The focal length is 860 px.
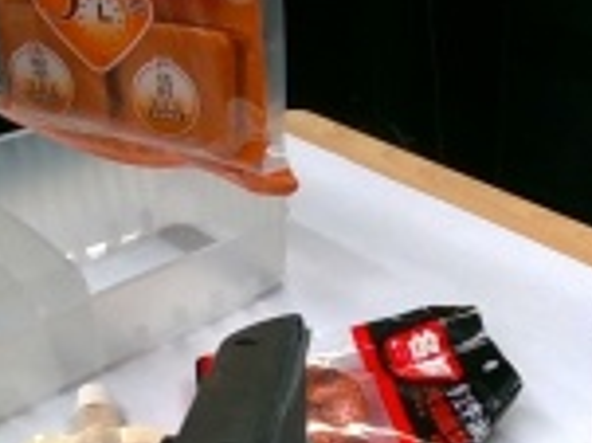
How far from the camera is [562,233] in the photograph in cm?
58.4

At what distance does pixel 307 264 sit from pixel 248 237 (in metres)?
0.073

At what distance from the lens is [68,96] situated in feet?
1.441

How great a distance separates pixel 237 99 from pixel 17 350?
0.532ft

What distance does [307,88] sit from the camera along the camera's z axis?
5.571 feet

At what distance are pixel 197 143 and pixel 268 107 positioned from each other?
41 millimetres

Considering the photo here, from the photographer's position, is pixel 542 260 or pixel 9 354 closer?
pixel 9 354

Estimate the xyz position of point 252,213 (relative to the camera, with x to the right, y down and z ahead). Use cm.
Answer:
(-2.5, -0.4, 52.2)

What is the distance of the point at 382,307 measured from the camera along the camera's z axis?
1.657 feet

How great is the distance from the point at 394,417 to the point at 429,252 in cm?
19.1

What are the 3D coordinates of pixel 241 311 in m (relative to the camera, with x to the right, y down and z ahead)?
(-0.032, 0.054, 0.513)

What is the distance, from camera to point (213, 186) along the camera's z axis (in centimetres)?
56.5

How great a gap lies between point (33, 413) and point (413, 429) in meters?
0.198

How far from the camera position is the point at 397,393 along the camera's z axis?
0.402 m

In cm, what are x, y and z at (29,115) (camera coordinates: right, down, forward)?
(-13.3, -5.2, 45.6)

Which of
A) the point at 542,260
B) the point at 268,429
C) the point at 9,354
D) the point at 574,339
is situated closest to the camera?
the point at 268,429

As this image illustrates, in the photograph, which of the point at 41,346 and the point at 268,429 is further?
the point at 41,346

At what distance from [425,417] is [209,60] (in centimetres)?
18.9

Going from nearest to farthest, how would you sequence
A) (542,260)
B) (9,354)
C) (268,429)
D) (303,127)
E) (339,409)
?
1. (268,429)
2. (339,409)
3. (9,354)
4. (542,260)
5. (303,127)

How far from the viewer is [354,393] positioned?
15.73 inches

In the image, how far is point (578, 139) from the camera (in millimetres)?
1752

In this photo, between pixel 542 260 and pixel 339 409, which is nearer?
pixel 339 409

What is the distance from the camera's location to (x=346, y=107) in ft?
5.736
